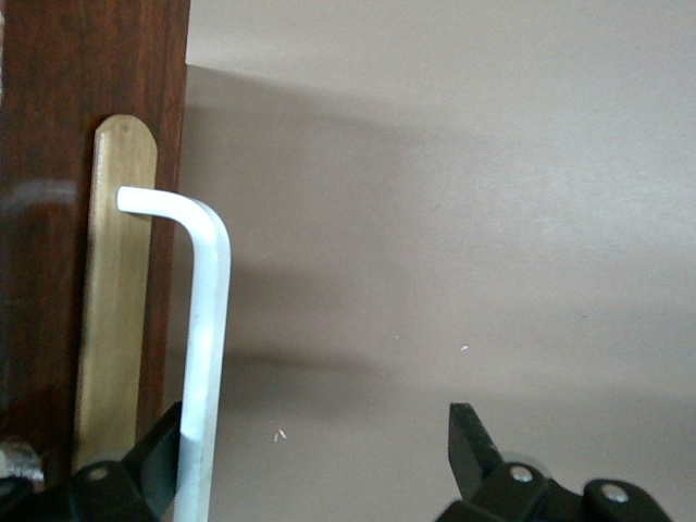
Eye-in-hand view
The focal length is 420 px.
Question: The distance from the gripper fingertips to the white bar at (200, 358) is what?
Answer: 2.5 in

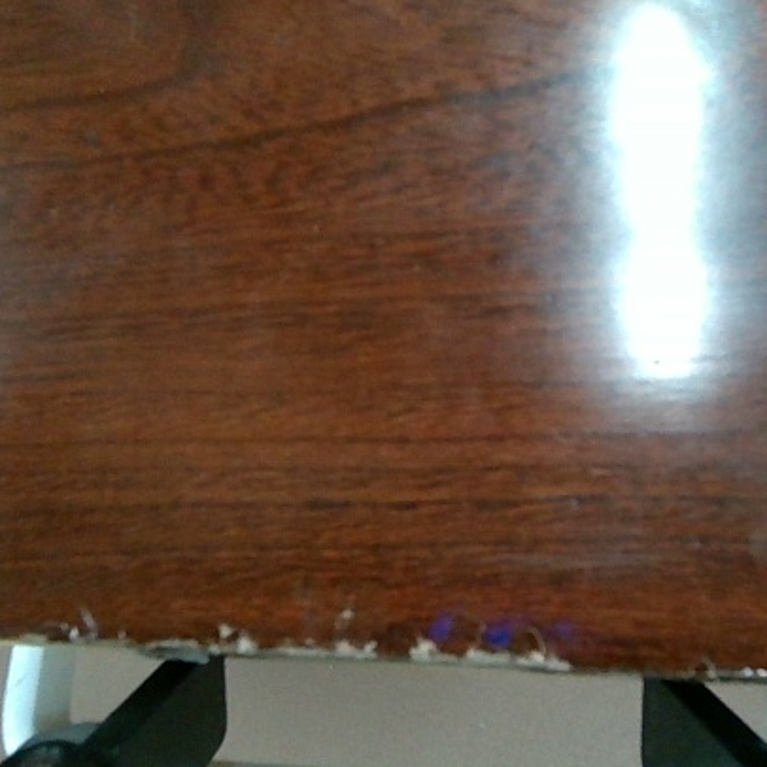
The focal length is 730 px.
Question: The distance from the gripper fingertips to the drawer at (499, 720) is what?
Answer: 5.5 in

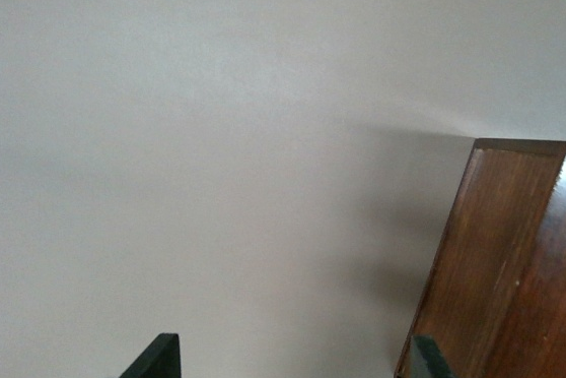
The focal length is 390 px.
Question: The distance from the gripper fingertips to the wooden box at (540, 284) is what?
Answer: 9.1 in

